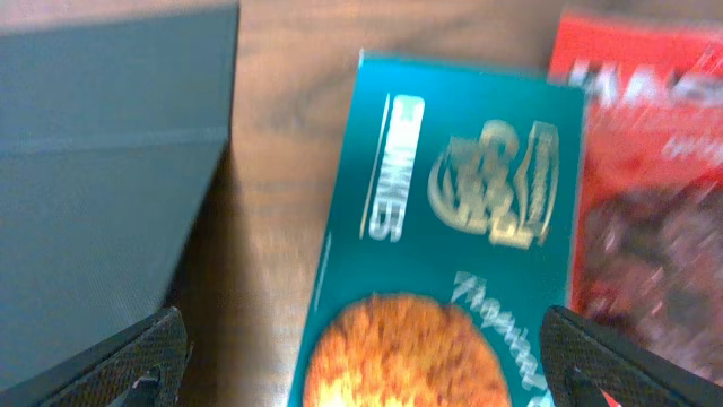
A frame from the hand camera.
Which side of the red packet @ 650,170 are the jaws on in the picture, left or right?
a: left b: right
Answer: a
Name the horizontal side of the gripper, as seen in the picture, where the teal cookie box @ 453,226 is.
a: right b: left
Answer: a
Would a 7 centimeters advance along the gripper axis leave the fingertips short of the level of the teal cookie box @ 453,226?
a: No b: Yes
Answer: a
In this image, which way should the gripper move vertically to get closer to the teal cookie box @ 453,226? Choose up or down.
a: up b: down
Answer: a
